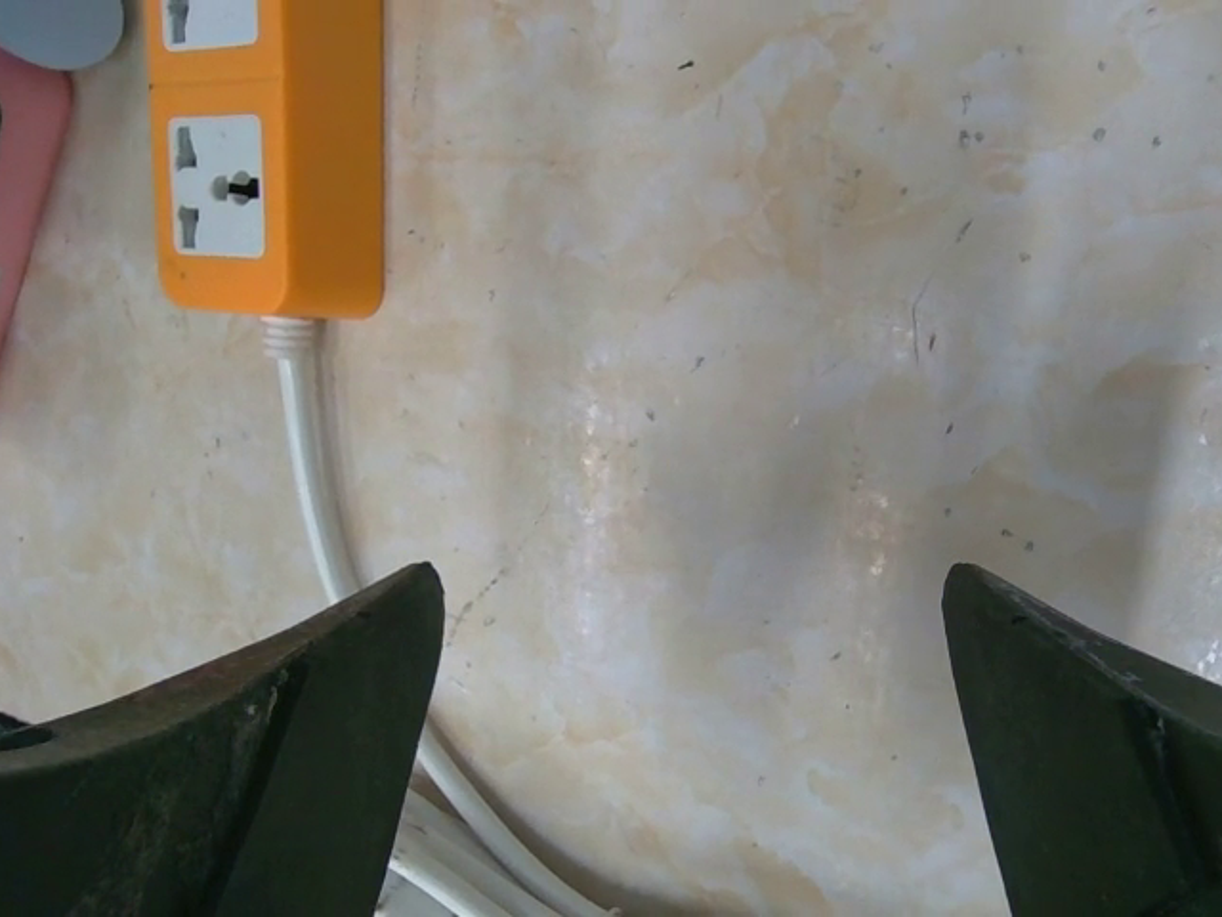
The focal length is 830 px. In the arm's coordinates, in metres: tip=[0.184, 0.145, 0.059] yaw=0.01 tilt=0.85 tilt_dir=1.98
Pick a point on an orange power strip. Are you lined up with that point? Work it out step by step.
Orange power strip: at (262, 65)
Spot straight below the gripper: (781, 533)
Error right in the image ≈ -0.118 m
Error up in the image ≈ 0.109 m
Image right, in the arm's axes = (cos(yaw), sin(yaw)) = (cos(0.01), sin(0.01)) = (1.000, 0.010)
Image up, in the arm's axes = (-sin(yaw), cos(yaw)) = (-0.010, 1.000)
Move = error right * image right + error up * image up = -0.118 * (1.000, 0.010) + 0.109 * (-0.010, 1.000) = (-0.119, 0.108) m
Target = tip + move = (0.184, 0.145) + (-0.119, 0.108) = (0.065, 0.253) m
Distance to move = sqrt((-0.119)^2 + 0.108^2) = 0.161 m
Lined up (within 0.02 m)? 0.161 >= 0.02, so no
